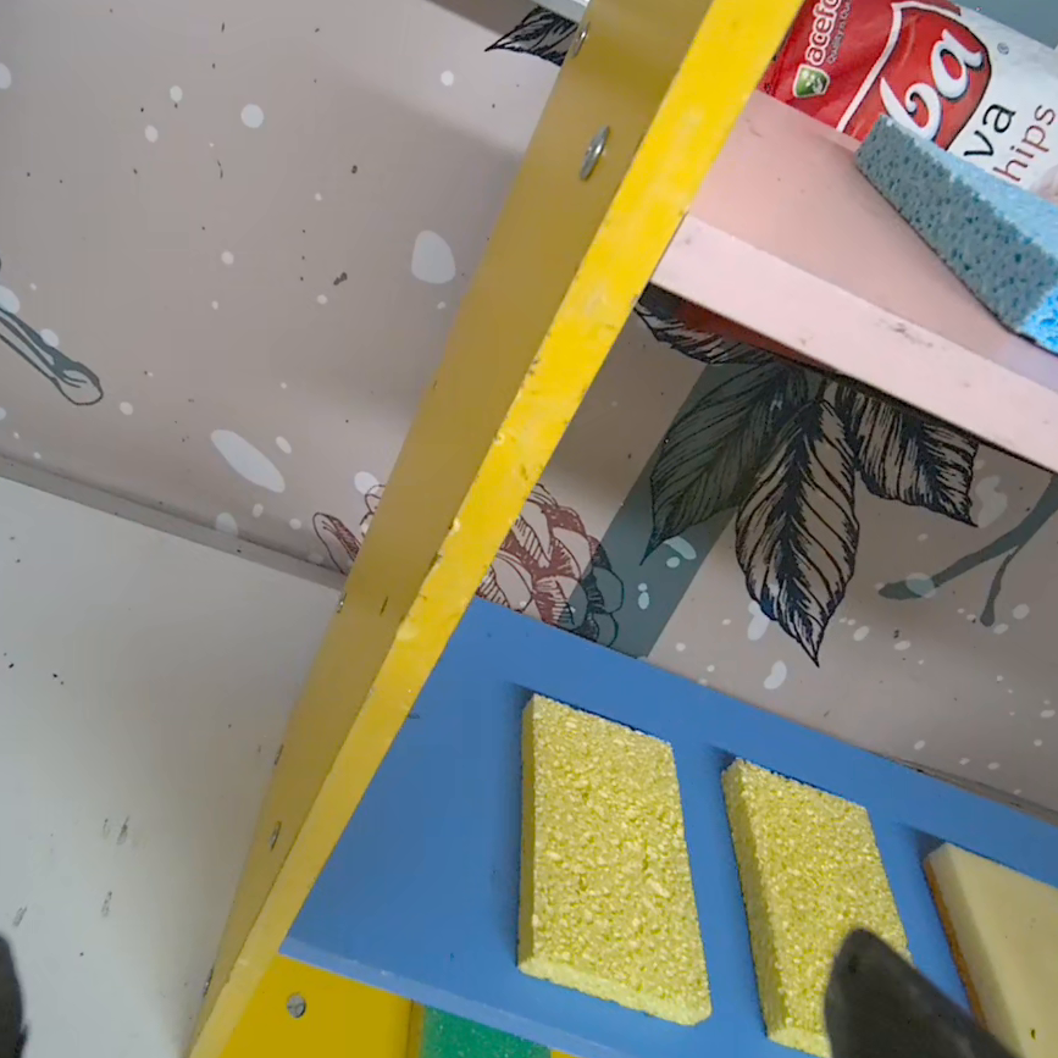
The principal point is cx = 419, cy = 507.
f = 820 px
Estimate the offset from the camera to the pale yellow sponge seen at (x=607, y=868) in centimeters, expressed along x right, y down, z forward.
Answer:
(7.9, 14.6, 34.6)
